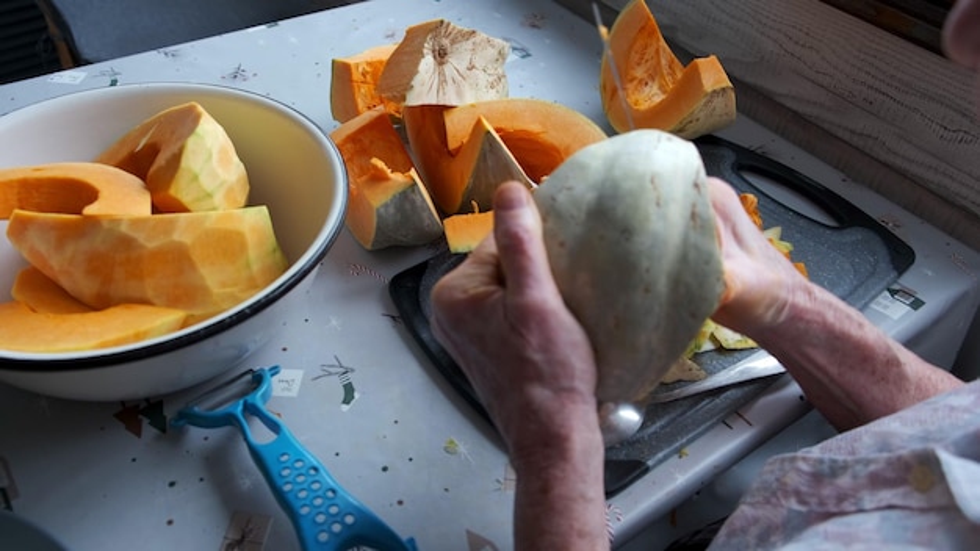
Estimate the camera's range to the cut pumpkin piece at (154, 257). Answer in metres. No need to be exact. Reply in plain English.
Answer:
Along the camera's viewing axis, the cut pumpkin piece at (154, 257) is 0.85 m out.
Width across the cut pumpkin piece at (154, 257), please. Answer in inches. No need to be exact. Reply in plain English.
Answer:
From the image, the width of the cut pumpkin piece at (154, 257) is estimated at 3 in.
